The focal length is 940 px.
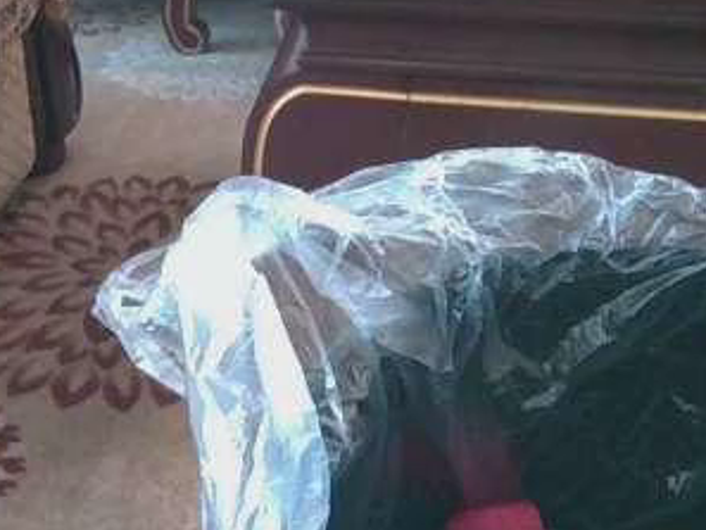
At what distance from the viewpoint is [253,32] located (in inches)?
84.67

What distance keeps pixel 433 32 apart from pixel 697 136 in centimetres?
20.0

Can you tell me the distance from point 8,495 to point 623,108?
2.101 ft

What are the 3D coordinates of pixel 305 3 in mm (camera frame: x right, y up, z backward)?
(-35, 177, -662)

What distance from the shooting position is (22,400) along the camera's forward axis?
99.7 centimetres

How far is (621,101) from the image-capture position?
2.309 ft

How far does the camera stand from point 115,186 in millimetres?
1459

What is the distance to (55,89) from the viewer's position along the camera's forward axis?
1.412 meters

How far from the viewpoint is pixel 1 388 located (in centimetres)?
101.0

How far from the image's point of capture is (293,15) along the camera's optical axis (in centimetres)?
68.5

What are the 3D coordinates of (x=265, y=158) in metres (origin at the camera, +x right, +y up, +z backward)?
(-0.070, 0.082, -0.739)

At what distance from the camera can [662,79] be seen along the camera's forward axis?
27.41 inches

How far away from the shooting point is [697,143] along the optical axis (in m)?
0.716

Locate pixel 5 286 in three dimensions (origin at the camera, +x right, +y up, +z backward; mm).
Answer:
(-457, -26, -1191)
